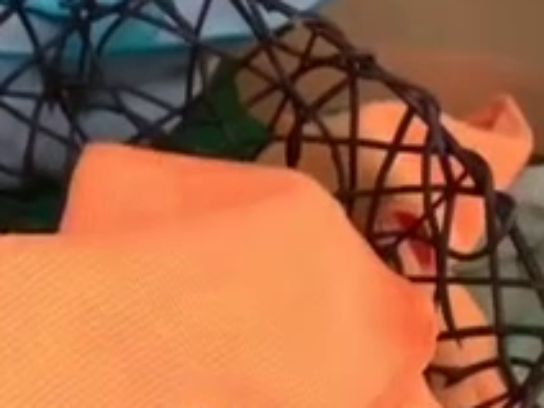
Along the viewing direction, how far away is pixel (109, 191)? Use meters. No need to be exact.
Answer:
0.23
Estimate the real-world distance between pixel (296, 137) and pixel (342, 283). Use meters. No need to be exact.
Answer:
0.12
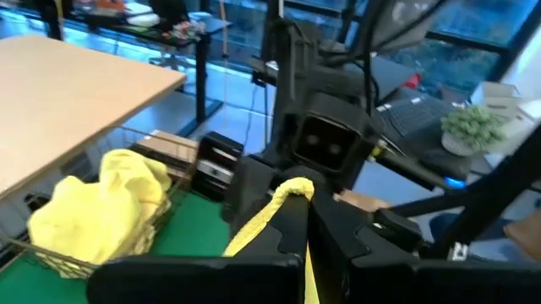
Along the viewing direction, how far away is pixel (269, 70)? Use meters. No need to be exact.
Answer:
0.98
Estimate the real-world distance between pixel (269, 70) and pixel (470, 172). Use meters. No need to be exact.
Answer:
0.69
